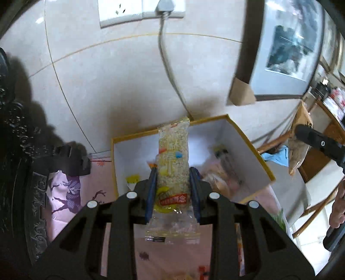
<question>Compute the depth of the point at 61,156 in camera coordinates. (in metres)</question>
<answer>0.259</answer>
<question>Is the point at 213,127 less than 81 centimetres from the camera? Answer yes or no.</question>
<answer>Yes</answer>
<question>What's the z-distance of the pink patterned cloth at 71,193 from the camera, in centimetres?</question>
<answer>29.0</answer>
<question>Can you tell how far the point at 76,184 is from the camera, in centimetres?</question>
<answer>31.7</answer>
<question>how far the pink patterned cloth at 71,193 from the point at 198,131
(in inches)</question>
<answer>17.0</answer>
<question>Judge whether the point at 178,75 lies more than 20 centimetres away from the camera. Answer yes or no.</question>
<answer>Yes</answer>
